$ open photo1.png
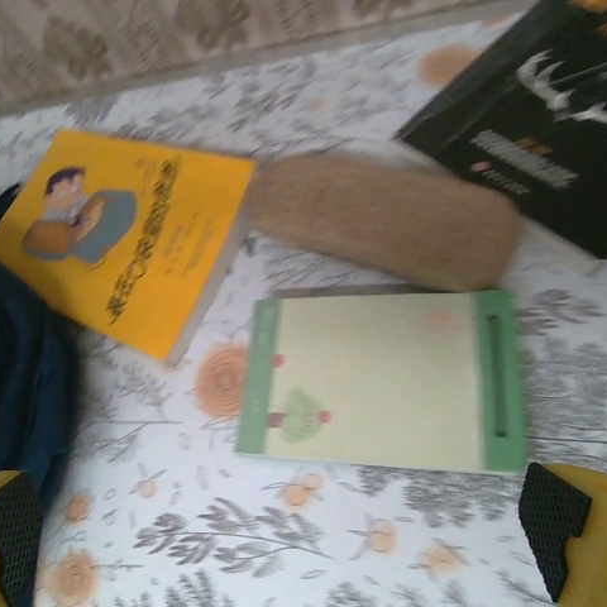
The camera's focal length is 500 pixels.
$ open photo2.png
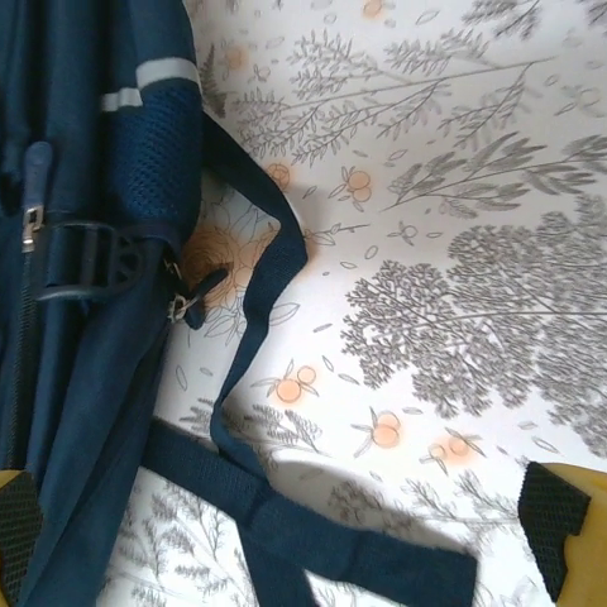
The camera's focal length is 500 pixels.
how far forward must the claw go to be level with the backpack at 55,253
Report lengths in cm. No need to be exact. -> That'd be 10 cm.
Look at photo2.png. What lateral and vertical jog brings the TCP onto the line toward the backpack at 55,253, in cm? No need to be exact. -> The move is 8 cm left and 1 cm up.
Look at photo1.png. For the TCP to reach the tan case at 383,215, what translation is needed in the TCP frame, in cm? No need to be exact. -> It's 6 cm right, 0 cm up and 20 cm forward.
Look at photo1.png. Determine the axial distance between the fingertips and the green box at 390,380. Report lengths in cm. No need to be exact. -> Close to 14 cm.
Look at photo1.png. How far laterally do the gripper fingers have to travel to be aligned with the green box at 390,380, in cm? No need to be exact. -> Something like 6 cm right.
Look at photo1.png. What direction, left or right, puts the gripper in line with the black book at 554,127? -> Right, that's it.
